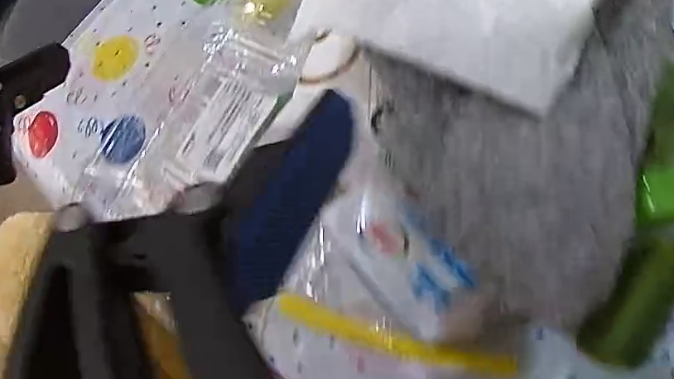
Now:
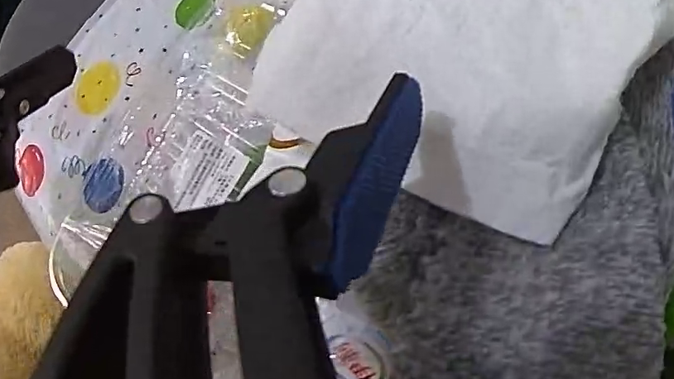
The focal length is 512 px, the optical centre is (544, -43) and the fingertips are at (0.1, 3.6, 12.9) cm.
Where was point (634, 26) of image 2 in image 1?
out of view
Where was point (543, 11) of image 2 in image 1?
out of view
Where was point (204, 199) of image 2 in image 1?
[233, 134]
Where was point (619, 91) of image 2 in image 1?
[592, 9]
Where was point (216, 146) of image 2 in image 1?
[243, 93]
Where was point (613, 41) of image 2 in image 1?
out of view
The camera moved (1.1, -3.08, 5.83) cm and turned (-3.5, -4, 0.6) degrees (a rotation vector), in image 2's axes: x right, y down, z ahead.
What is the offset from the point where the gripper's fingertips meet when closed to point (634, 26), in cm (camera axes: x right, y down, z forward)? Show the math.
Same point in image 1: out of view, so can't triangulate
Depth ≈ 14.7 cm
Right of the camera = (x − centre x) × depth / focal length = (634 − 544) × 14.7 / 512 = 2.6 cm
Down from the camera = (y − centre y) × depth / focal length = (26 − (-43)) × 14.7 / 512 = 2.0 cm
From the fingertips = (right, down, depth) − fingertips = (2.6, 2.0, 14.7) − (0.1, 3.6, 12.9) = (2.5, -1.6, 1.8) cm
Is that point where the fingertips would close? no
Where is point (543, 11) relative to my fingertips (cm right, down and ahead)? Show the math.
Same point in image 1: out of view, so can't triangulate
Depth ≈ 16.2 cm
Right of the camera = (x − centre x) × depth / focal length = (543 − 544) × 16.2 / 512 = 0.0 cm
Down from the camera = (y − centre y) × depth / focal length = (11 − (-43)) × 16.2 / 512 = 1.7 cm
From the fingertips = (right, down, depth) − fingertips = (0.0, 1.7, 16.2) − (0.1, 3.6, 12.9) = (-0.1, -1.9, 3.3) cm
Is that point where the fingertips would close? no
